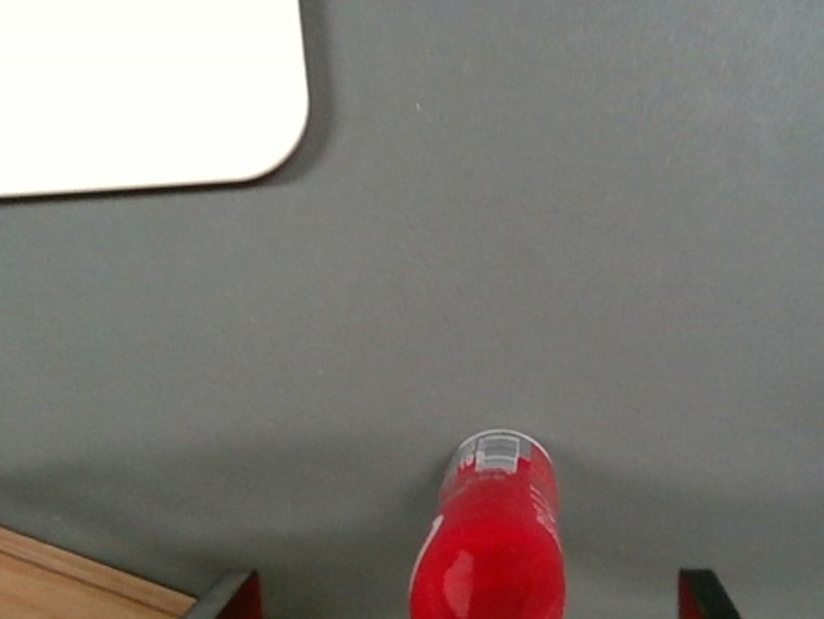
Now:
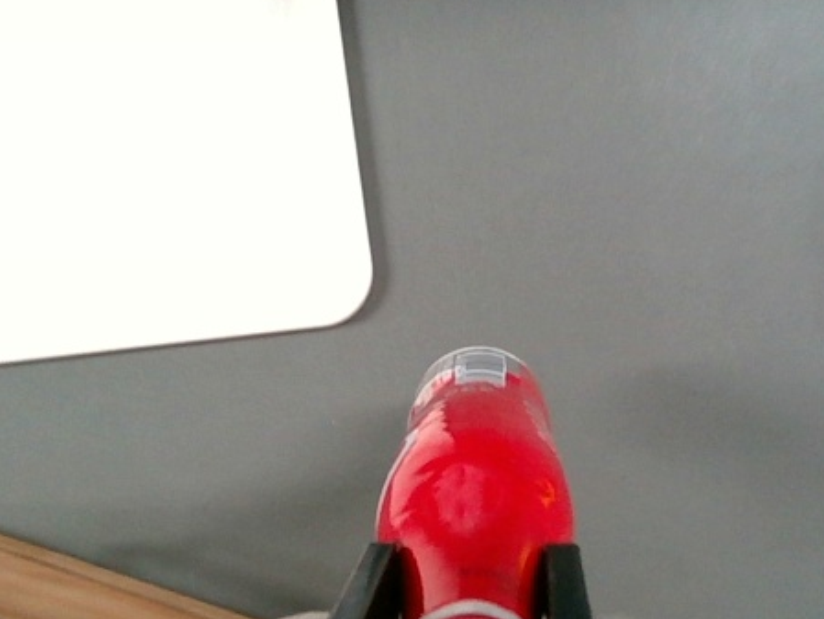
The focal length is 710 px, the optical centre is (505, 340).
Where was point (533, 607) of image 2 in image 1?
moved
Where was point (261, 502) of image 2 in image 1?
[151, 424]
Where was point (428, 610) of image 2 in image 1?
moved
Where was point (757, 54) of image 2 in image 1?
out of view
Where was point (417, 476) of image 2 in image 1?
moved
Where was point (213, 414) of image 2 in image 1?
[87, 301]
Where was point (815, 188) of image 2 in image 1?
out of view
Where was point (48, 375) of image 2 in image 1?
out of view
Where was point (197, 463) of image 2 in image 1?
[63, 368]
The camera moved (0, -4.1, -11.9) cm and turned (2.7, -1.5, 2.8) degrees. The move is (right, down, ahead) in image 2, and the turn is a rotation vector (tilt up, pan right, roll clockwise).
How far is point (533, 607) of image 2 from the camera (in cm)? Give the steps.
Match in image 1: it moved, so can't triangulate
Depth ≈ 13.6 cm
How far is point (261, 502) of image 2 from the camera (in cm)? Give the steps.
Match in image 1: (151, 424)
Lens distortion: small
Without the rotation = (151, 424) rotated by (-2.7, 1.5, -2.8) degrees = (177, 474)
Shift in x = 177 − 261 = -84 px
Pixels from centre = 177 − 505 = -328 px
Depth = (focal length × move right − pixels from centre × move ahead) ÷ shift = (710 × 0 − (-328) × (-11.9)) ÷ (-84) = (0 − 3903.2) ÷ (-84) = -3903.2 ÷ (-84) = 46.5 cm
